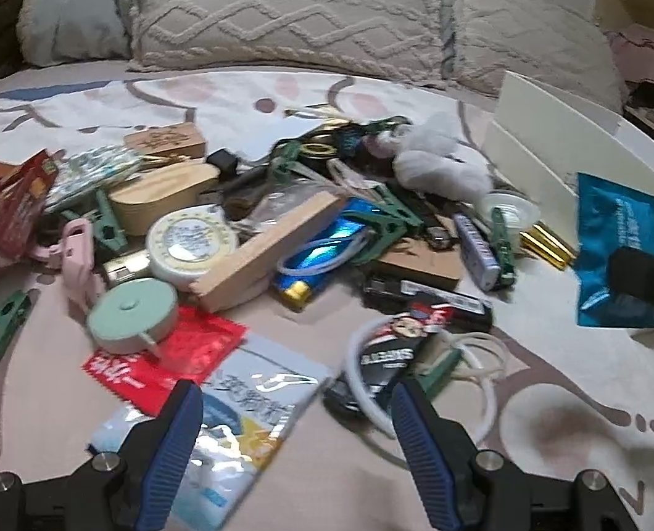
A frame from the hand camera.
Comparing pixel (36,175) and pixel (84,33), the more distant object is pixel (84,33).
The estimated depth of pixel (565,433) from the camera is 15.8 cm.
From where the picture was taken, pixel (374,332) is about 18.1 cm away.
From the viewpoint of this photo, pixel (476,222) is 26.2 cm away.
